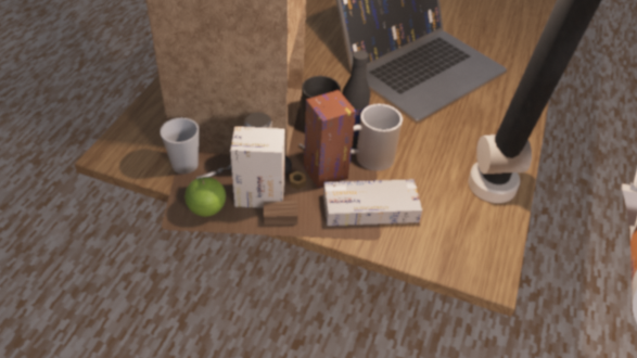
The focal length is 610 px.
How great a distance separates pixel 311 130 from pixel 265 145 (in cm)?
11.8

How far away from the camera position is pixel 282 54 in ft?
3.65

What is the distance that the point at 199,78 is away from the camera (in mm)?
1177

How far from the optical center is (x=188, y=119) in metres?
1.24

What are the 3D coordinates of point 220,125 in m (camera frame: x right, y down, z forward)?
(-0.203, -0.112, 1.260)

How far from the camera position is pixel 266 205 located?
46.82 inches

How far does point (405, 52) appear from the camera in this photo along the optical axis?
159.2cm

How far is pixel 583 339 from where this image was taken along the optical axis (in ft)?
6.08

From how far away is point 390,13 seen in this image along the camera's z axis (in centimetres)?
154.1

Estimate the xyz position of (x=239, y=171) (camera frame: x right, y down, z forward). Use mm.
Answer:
(-149, -13, 1144)

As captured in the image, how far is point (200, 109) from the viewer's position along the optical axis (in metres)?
1.23

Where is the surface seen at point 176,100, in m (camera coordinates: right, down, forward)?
(-0.288, -0.159, 1.225)

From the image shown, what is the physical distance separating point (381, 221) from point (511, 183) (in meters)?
0.28

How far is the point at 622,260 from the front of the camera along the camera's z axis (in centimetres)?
206.0
